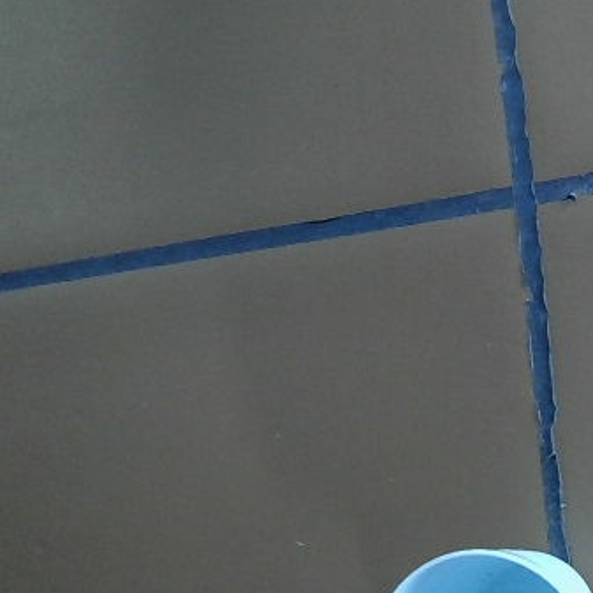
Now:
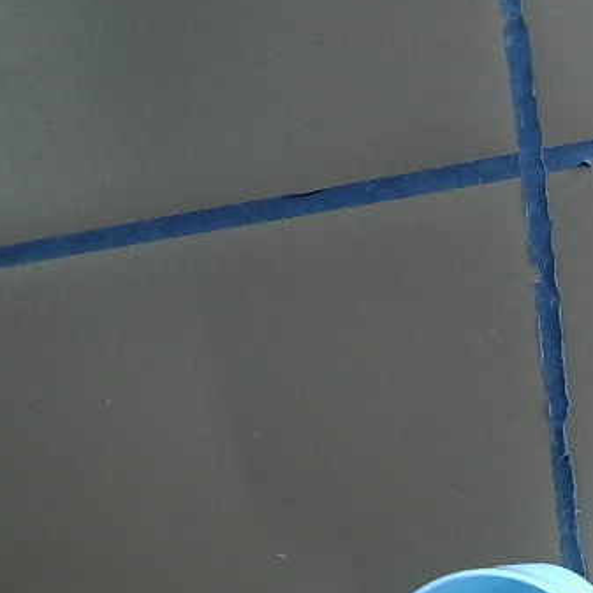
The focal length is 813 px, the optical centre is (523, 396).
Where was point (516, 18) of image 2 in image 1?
[511, 67]
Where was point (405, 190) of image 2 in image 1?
[412, 218]
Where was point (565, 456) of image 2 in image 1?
[552, 456]
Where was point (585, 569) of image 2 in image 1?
[569, 556]
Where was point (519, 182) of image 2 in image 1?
[513, 212]
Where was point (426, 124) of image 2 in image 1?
[431, 159]
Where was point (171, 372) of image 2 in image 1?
[201, 378]
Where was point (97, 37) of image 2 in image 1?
[137, 78]
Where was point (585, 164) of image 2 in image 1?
[571, 197]
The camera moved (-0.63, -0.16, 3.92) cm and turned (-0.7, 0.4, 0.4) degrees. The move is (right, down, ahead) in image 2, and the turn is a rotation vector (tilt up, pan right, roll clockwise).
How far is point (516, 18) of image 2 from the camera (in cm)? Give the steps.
Match in image 1: (511, 67)
Lens distortion: small
Without the rotation = (511, 67) rotated by (0.7, -0.4, -0.4) degrees = (503, 55)
Shift in y = 55 - 18 = 37 px
Pixels from centre = 55 - 396 = -341 px
Depth = (focal length × move down - pixels from centre × move ahead) / shift = (813 × (-0.16) - (-341) × 3.92) / 37 = (-130.08 - (-1336.72)) / 37 = 1206.64 / 37 = 32.6 cm
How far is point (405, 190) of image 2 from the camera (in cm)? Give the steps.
Match in image 1: (412, 218)
Lens distortion: small
Without the rotation = (412, 218) rotated by (0.7, -0.4, -0.4) degrees = (405, 208)
Shift in y = 208 - 190 = 18 px
Pixels from centre = 208 - 396 = -188 px
Depth = (focal length × move down - pixels from centre × move ahead) / shift = (813 × (-0.16) - (-188) × 3.92) / 18 = (-130.08 - (-736.96)) / 18 = 606.88 / 18 = 33.7 cm
